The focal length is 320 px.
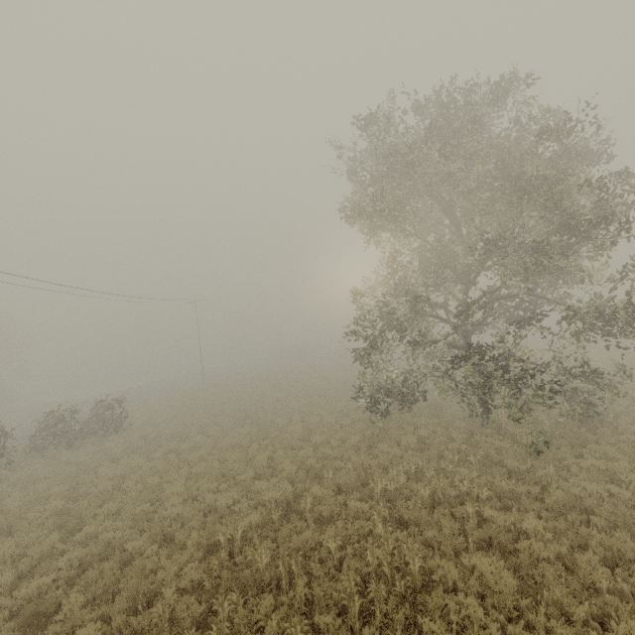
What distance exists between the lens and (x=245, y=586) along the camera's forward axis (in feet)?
21.8

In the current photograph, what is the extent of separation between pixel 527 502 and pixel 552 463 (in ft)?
8.76

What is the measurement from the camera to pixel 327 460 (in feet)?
39.5

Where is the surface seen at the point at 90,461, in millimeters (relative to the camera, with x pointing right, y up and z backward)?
(-11927, -7595, -16703)

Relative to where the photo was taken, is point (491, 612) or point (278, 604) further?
point (278, 604)

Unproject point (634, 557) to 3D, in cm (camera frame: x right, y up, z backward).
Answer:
(611, -462, -612)

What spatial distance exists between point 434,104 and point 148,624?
18.1 m

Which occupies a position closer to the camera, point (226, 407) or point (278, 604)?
point (278, 604)

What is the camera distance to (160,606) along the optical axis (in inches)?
239

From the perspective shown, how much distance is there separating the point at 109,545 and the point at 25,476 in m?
9.72

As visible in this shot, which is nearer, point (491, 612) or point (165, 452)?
point (491, 612)

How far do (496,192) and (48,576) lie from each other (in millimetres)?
16991

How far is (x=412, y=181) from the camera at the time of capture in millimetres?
12984

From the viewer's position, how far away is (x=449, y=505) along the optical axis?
865 centimetres

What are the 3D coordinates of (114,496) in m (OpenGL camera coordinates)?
(-7.47, -6.60, -11.70)

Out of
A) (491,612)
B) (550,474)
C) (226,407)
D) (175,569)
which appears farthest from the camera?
(226,407)

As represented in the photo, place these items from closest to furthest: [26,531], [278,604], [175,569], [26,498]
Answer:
1. [278,604]
2. [175,569]
3. [26,531]
4. [26,498]

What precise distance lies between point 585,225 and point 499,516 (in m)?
7.96

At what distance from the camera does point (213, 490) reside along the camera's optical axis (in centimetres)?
1170

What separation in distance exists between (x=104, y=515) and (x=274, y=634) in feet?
28.4

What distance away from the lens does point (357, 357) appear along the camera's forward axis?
41.0 feet

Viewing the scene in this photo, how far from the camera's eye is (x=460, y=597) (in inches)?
219

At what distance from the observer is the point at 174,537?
9.31m
